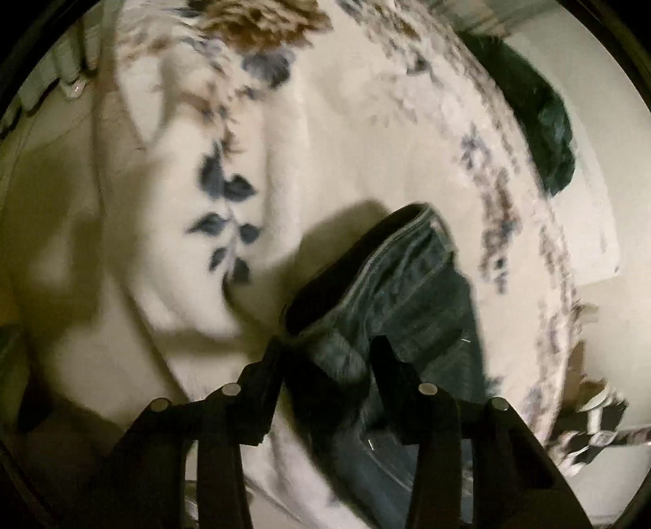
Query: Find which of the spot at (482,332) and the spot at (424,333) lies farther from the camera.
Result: spot at (482,332)
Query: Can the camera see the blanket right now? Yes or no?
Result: yes
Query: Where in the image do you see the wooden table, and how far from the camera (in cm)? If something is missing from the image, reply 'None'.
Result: None
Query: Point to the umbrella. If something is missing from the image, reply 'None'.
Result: None
